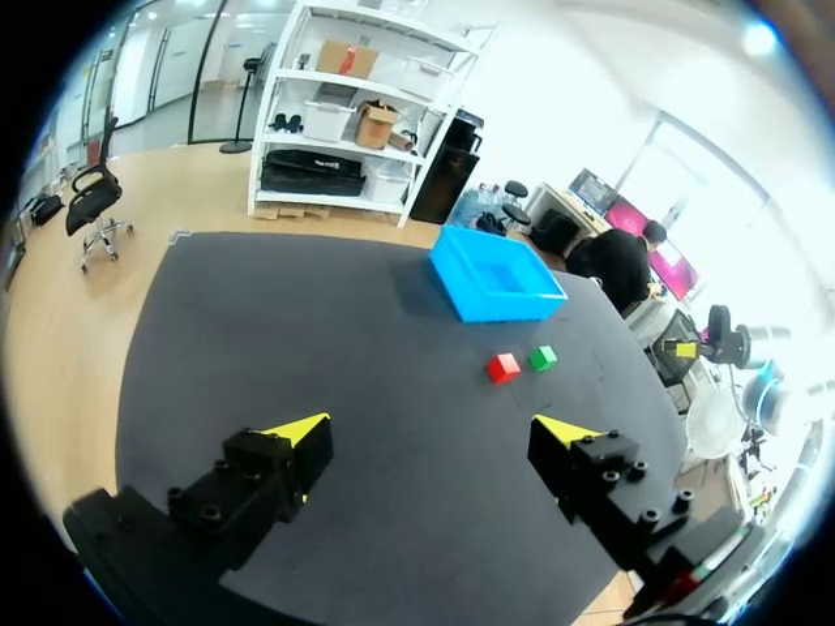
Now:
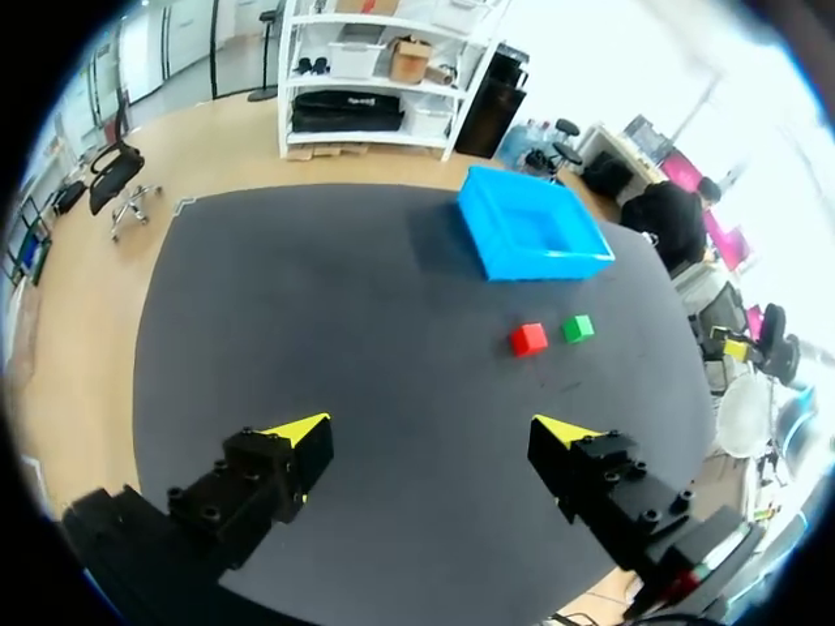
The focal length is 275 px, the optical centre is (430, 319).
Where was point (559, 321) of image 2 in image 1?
[525, 354]
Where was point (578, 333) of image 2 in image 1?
[544, 361]
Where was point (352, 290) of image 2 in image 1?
[347, 327]
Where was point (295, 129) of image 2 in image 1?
[263, 187]
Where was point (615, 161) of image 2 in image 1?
[561, 217]
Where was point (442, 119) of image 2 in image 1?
[401, 185]
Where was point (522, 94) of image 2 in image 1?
[475, 159]
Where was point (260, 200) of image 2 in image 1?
[256, 241]
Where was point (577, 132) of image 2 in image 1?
[525, 193]
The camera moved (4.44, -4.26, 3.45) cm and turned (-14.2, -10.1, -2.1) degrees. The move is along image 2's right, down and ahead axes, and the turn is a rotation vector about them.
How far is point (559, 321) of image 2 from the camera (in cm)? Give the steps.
Same point in image 1: (525, 354)
Lens distortion: too large to triangulate
Depth ≈ 36.2 cm
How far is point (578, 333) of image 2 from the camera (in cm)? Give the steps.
Same point in image 1: (544, 361)
Lens distortion: too large to triangulate
Depth ≈ 33.4 cm
